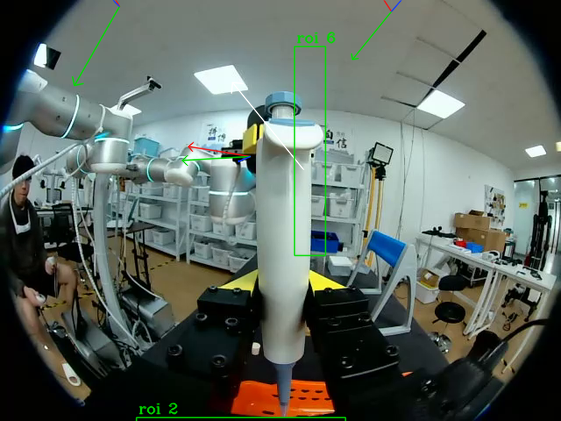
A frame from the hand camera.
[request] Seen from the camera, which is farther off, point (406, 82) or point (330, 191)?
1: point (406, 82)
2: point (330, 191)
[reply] 2
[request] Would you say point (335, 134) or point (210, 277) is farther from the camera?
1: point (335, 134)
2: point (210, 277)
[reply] 1
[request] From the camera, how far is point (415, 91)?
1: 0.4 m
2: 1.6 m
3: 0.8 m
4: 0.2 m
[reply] 2
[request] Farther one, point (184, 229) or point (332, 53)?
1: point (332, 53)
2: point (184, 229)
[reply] 2
